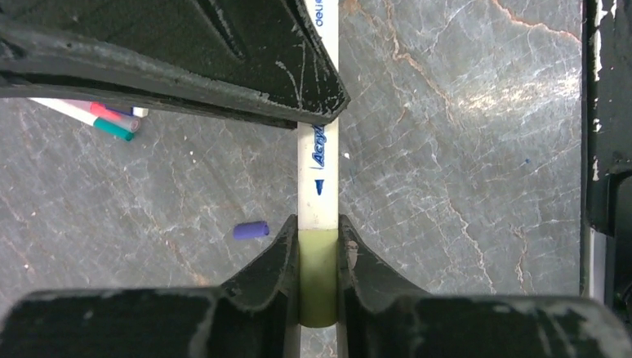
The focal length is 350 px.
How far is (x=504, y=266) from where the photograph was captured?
27.9 centimetres

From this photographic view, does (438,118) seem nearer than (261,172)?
Yes

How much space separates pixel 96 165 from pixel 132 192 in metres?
0.041

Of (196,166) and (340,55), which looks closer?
(340,55)

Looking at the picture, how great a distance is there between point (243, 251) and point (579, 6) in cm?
30.8

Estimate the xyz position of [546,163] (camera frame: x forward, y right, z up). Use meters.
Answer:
(0.243, 0.162, 0.011)

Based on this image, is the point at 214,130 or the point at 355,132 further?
the point at 214,130

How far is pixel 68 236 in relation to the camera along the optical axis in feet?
1.218

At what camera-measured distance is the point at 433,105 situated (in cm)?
24.4

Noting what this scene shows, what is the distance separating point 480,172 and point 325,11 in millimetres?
194

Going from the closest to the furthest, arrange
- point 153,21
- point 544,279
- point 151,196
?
point 153,21
point 544,279
point 151,196

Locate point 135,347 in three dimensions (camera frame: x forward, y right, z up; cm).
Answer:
(3.1, -1.6, -1.5)

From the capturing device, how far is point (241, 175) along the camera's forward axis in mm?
299

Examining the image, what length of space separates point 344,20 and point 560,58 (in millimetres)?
140

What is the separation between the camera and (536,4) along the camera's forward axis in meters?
0.209

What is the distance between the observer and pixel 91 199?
13.59 inches

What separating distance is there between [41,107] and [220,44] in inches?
13.03

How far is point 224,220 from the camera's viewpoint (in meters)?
0.321

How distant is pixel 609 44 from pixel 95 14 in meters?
0.268

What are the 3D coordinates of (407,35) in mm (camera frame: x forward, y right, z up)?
(231, 61, 95)

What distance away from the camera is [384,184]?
274 millimetres

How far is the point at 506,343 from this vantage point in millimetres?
31

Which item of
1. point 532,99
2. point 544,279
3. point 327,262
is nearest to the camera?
point 327,262
